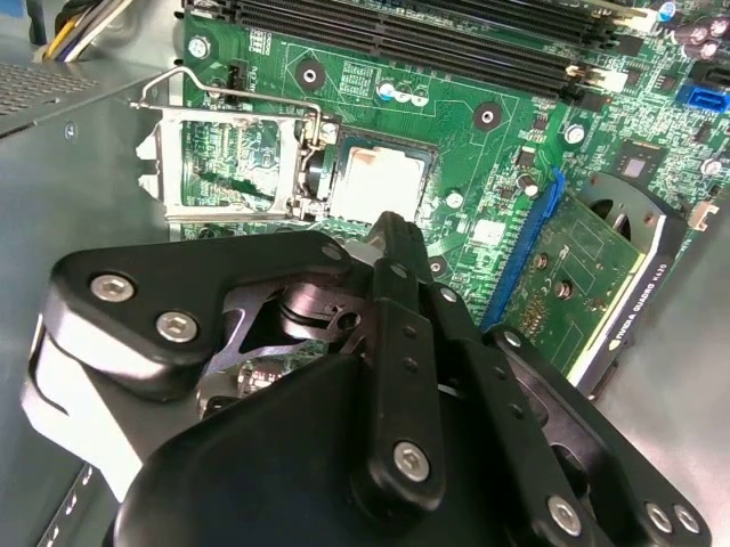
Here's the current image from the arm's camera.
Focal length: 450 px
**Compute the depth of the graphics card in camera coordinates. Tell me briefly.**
Approximately 162 millimetres.

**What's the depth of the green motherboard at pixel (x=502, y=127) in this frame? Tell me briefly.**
Maybe 191 millimetres.

